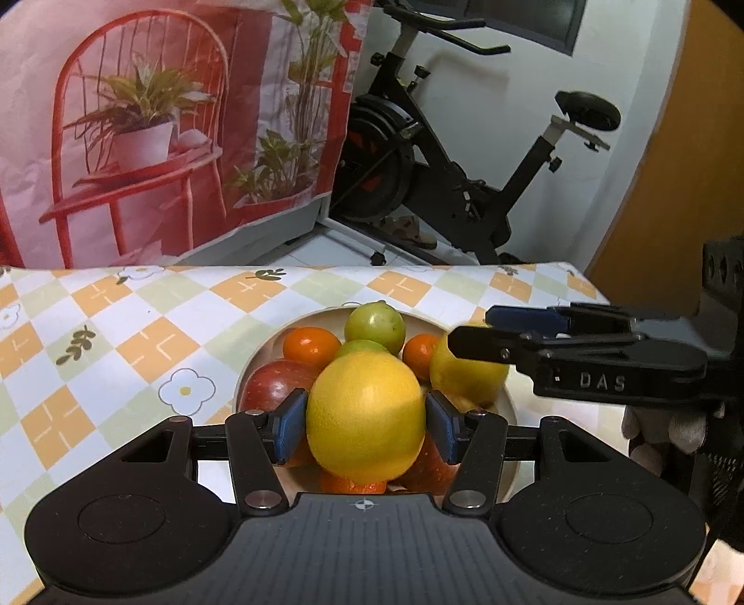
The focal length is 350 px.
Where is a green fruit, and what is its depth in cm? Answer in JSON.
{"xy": [376, 326], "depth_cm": 25.0}
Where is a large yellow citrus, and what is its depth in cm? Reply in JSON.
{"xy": [366, 413], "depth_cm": 12.6}
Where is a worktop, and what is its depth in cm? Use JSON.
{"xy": [116, 335], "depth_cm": 24.2}
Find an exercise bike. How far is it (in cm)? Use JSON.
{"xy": [441, 163], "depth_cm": 106.4}
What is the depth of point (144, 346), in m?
0.243
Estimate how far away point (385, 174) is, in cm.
117.8
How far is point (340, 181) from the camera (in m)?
1.274
